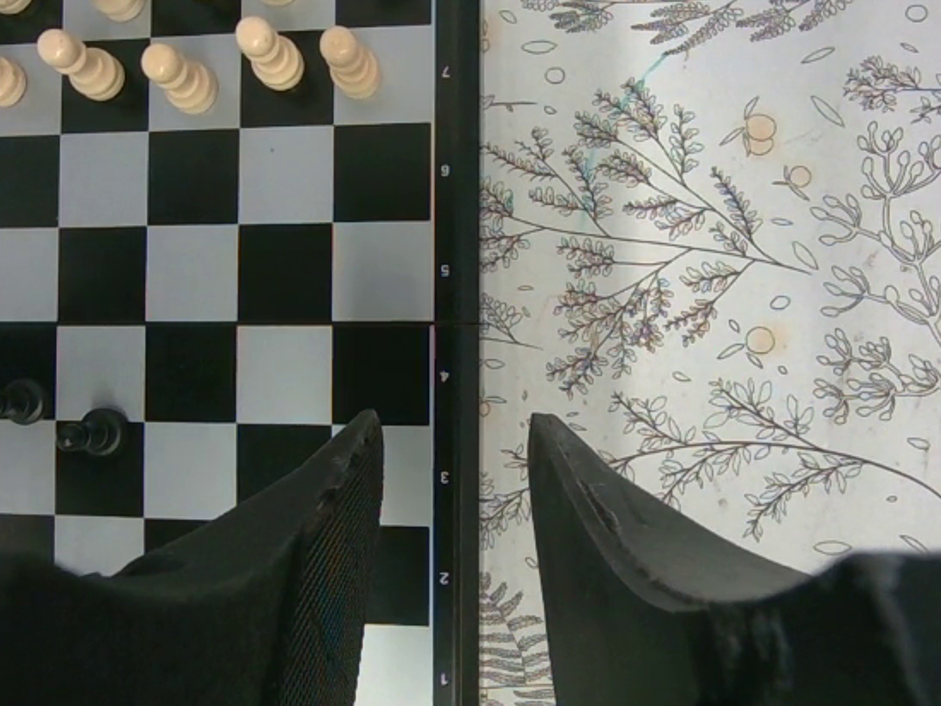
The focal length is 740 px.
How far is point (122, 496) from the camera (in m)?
0.243
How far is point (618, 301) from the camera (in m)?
0.245
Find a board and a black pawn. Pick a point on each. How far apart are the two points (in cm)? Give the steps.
Board: at (214, 258), depth ≈ 24.2 cm
Black pawn: at (93, 435), depth ≈ 23.8 cm
Offset across the image ≈ 6.9 cm
Depth offset = 24.2 - 23.8 = 0.4 cm
Total distance = sqrt(offset across the image^2 + depth offset^2) = sqrt(6.9^2 + 0.4^2) = 6.9 cm
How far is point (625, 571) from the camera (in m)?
0.071
